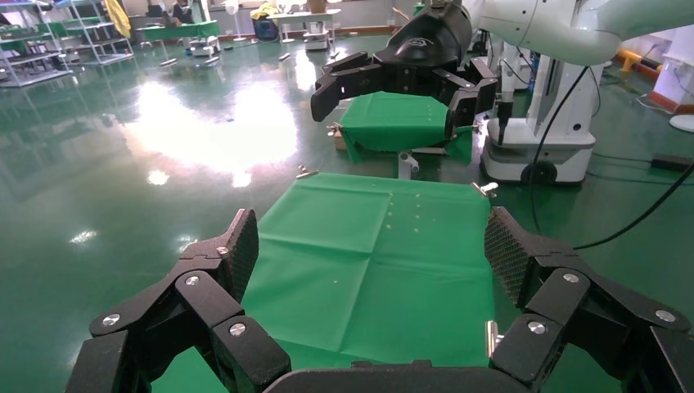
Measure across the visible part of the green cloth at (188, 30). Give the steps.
True span ≈ 111.6 cm
Opposite edges: (144, 35), (219, 28)
Span in the image = √((219 − 144)² + (35 − 28)²) = 75 px
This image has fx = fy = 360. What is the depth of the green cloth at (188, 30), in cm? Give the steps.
Depth = focal length × true span / span in the image = 360 × 111.6 / 75 = 535.7 cm
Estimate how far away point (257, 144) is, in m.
2.76
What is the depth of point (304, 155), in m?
2.59
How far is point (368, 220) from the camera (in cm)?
90.4
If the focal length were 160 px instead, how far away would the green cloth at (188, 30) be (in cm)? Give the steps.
Depth = focal length × true span / span in the image = 160 × 111.6 / 75 = 238.1 cm
